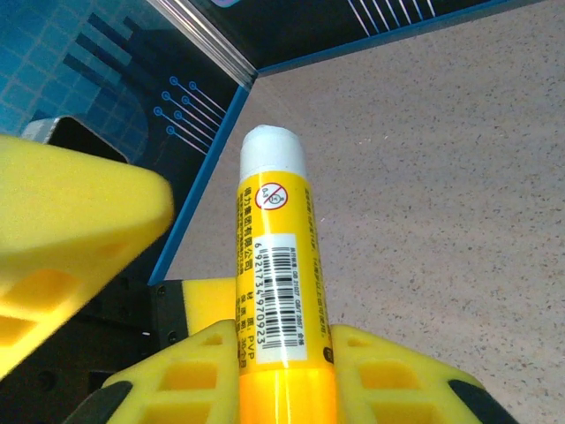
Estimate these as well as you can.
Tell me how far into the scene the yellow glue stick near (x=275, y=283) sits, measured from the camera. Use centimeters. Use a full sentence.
The yellow glue stick near (x=275, y=283) lies at roughly 8.6 cm from the camera.
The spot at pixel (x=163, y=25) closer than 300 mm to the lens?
no
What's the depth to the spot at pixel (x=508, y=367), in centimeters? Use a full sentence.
The distance from the camera to the spot at pixel (x=508, y=367) is 27.2 cm.
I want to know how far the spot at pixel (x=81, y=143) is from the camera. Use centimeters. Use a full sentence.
From the lens, the spot at pixel (x=81, y=143) is about 15.6 cm away.
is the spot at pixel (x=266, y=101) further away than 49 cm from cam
yes
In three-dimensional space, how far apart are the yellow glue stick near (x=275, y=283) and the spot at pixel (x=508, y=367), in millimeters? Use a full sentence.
The yellow glue stick near (x=275, y=283) and the spot at pixel (x=508, y=367) are 279 mm apart.
